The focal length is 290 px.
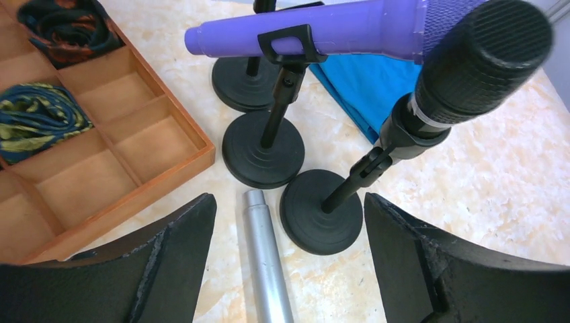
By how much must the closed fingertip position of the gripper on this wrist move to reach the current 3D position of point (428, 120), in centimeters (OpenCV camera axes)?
(8.3, -4.4, 2.4)

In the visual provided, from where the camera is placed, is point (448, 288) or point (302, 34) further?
point (302, 34)

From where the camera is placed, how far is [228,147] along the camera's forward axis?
37.4cm

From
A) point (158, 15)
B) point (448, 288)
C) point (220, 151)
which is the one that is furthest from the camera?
point (158, 15)

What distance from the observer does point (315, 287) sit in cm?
34.7

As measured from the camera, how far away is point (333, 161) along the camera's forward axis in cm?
42.3

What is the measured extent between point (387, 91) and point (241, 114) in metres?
0.244

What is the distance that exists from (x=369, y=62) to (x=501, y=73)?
400 mm

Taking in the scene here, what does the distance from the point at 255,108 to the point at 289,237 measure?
7.22 inches

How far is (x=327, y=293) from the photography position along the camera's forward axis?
347 mm

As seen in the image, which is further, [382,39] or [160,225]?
[382,39]

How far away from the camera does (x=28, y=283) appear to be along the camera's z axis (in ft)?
0.149

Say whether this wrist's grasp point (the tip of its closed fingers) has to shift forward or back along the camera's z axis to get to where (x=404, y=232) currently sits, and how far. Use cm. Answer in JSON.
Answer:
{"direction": "back", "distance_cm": 5.1}

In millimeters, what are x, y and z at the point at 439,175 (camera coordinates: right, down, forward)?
(241, 23, 464)

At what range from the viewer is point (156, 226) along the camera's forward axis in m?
0.098

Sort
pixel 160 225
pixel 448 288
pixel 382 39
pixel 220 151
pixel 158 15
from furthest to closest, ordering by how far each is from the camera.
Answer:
1. pixel 158 15
2. pixel 220 151
3. pixel 382 39
4. pixel 160 225
5. pixel 448 288

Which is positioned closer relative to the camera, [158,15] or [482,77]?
[482,77]

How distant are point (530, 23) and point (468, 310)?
0.120m

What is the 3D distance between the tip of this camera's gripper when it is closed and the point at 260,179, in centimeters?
22.2

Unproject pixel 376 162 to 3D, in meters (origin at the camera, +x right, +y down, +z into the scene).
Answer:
(0.071, 0.001, 0.238)

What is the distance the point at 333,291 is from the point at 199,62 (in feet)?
1.206

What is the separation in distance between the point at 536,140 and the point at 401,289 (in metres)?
0.644

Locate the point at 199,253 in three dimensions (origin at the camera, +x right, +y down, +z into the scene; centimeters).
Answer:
(-3.8, 3.9, 12.3)

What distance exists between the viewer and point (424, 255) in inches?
3.34

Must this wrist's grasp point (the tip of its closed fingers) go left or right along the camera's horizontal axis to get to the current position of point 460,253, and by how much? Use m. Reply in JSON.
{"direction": "right", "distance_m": 0.046}

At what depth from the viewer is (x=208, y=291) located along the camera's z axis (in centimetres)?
31.5

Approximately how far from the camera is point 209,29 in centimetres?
24.8
